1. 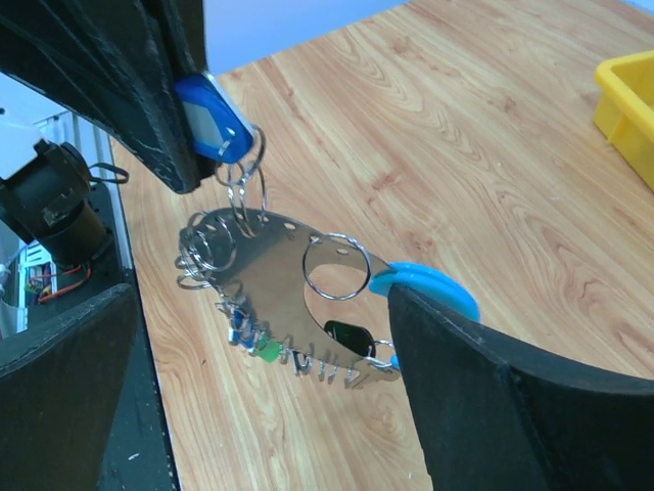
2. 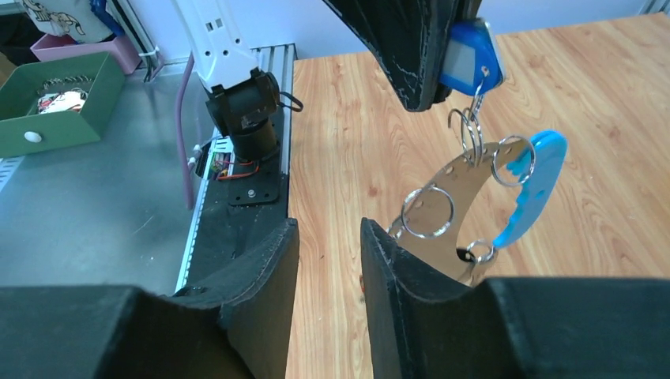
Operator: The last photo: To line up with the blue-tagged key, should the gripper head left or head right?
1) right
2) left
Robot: 1
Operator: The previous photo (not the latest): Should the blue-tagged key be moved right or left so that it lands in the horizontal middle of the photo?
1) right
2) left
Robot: 1
